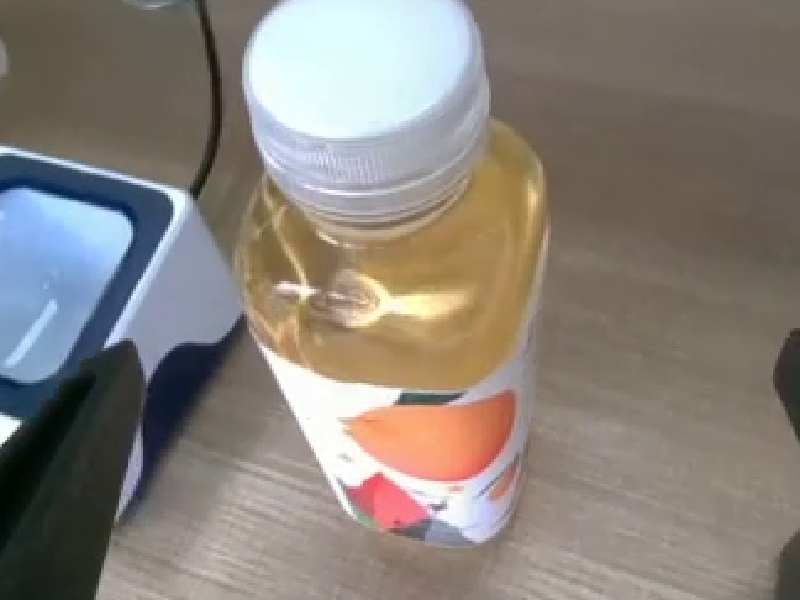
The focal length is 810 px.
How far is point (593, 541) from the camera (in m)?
0.277
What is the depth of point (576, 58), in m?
0.391
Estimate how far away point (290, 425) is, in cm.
31.2
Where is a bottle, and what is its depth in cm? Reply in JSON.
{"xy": [391, 243], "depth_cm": 14.3}
